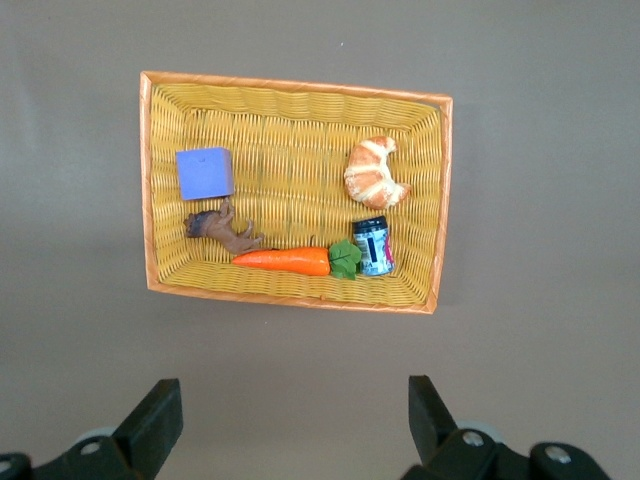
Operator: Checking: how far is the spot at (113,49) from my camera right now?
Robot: 541mm
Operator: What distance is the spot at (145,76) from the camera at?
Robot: 469mm
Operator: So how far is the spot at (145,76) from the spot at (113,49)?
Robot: 126mm
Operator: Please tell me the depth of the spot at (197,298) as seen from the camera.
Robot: 586mm
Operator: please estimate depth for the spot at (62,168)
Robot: 564mm
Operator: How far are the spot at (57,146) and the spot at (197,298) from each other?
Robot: 301mm
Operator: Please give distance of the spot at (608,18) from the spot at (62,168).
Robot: 799mm
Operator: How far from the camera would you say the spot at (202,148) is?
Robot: 545mm
